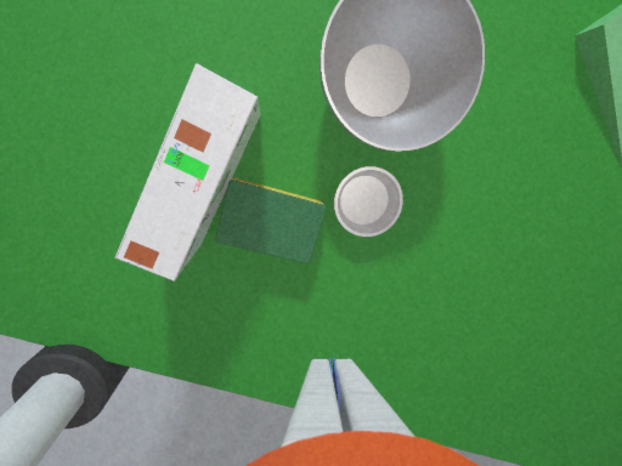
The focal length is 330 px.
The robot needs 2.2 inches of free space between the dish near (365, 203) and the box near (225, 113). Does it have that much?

Yes.

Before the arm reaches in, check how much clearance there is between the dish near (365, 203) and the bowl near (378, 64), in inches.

1.0

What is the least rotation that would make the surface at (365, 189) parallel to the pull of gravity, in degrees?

90

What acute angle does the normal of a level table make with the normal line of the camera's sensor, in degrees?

15

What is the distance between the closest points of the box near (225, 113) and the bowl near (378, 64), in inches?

2.1

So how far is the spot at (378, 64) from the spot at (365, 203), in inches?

5.3

